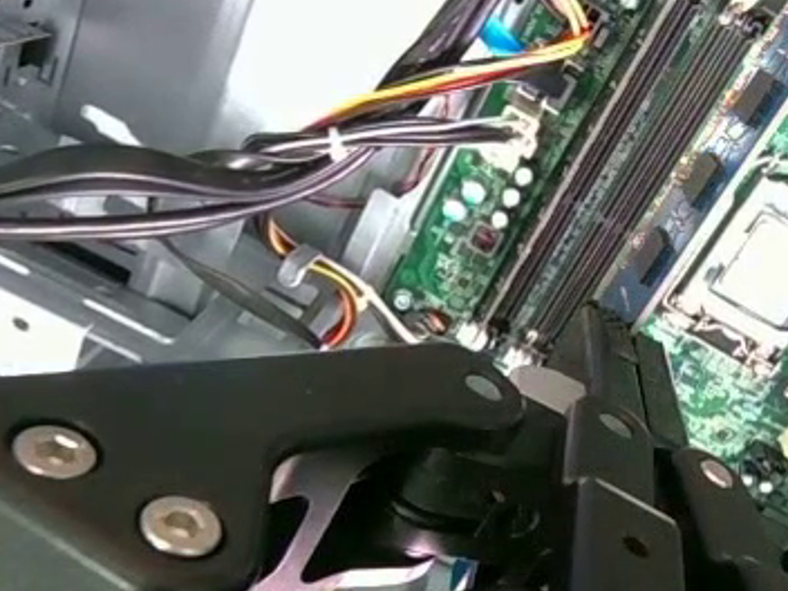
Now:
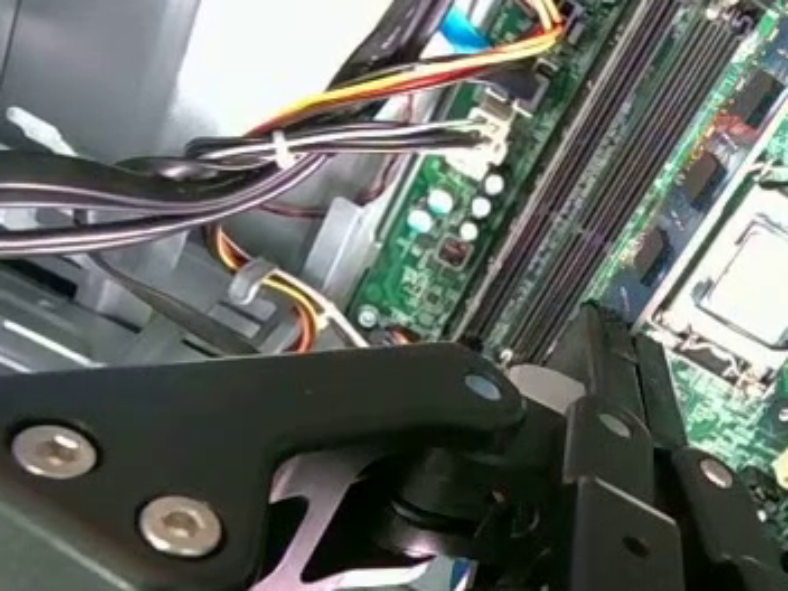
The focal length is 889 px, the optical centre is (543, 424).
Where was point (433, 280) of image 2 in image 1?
[464, 266]
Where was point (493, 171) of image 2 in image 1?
[523, 164]
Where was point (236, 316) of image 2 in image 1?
[281, 300]
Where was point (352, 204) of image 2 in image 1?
[389, 196]
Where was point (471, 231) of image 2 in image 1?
[501, 220]
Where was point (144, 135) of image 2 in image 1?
[196, 130]
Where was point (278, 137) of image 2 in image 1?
[333, 132]
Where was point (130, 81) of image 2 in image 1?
[184, 81]
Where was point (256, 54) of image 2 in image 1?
[301, 56]
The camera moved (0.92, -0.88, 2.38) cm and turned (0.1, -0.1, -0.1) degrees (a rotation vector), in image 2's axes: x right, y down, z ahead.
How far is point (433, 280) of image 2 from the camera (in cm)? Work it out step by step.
Match in image 1: (464, 266)
Lens distortion: small
Corrected for the turn = (464, 266) rotated by (-0.1, 0.1, 0.1) degrees = (466, 267)
Shift in x = 466 - 433 = 33 px
Pixels from centre = 466 - 543 = -77 px
Depth = (focal length × move right - pixels from centre × move ahead) / shift = (889 × 0.92 - (-77) × 2.38) / 33 = (817.88 - (-183.26)) / 33 = 1001.14 / 33 = 30.3 cm
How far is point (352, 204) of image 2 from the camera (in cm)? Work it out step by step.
Match in image 1: (389, 196)
Lens distortion: small
Corrected for the turn = (389, 196) rotated by (-0.1, 0.1, 0.1) degrees = (391, 197)
Shift in x = 391 - 352 = 39 px
Pixels from centre = 391 - 543 = -152 px
Depth = (focal length × move right - pixels from centre × move ahead) / shift = (889 × 0.92 - (-152) × 2.38) / 39 = (817.88 - (-361.76)) / 39 = 1179.64 / 39 = 30.2 cm
